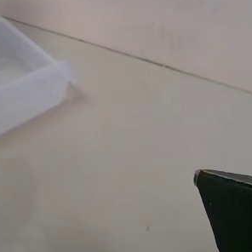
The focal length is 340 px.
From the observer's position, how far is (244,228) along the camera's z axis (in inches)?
3.24

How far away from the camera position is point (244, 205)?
0.083 metres

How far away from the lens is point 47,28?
32.3 centimetres

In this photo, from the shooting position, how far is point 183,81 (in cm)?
32.1

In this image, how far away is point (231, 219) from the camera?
88 millimetres
